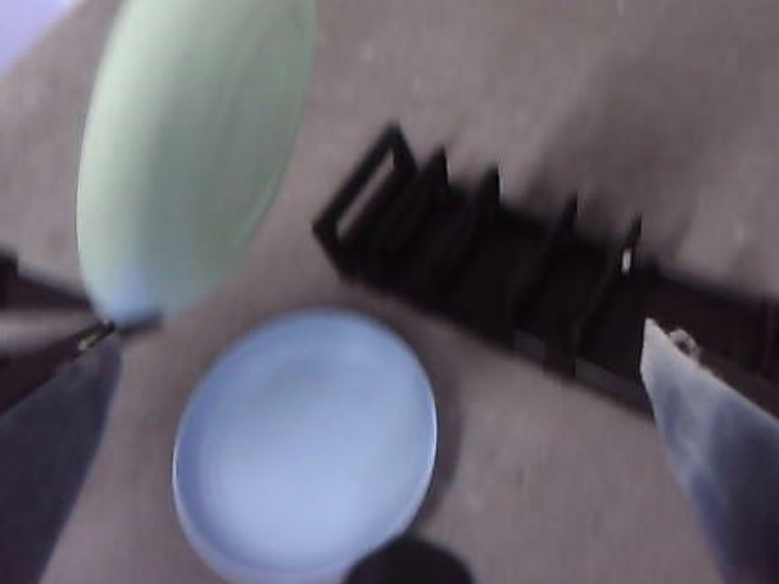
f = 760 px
| sideways move to the pale green plate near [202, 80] (centimeters; positive means right) | -8 |
| forward reach from the gripper tips to the pale green plate (centimeters) | 20 |
